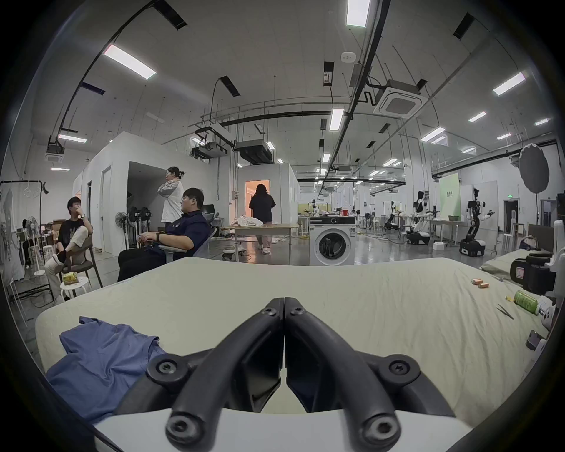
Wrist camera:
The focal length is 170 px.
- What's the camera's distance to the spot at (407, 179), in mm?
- 5768 millimeters
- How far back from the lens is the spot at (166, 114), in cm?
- 484.3 centimeters
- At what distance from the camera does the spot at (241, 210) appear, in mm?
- 7389 millimeters
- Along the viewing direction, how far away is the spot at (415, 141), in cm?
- 509.8 centimeters
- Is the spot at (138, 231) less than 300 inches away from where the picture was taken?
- Yes
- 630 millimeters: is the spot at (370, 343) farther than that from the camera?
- No
